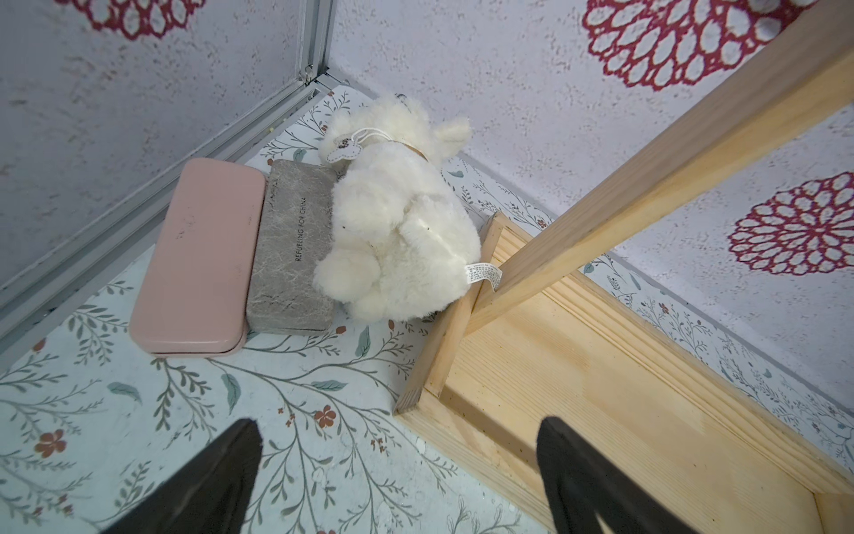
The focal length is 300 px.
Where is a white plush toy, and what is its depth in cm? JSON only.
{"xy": [404, 234], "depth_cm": 21.8}
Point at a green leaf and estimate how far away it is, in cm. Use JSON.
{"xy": [117, 388], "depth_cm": 20.1}
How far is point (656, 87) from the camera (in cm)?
36.6
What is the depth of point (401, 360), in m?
0.279
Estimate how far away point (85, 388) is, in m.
0.196
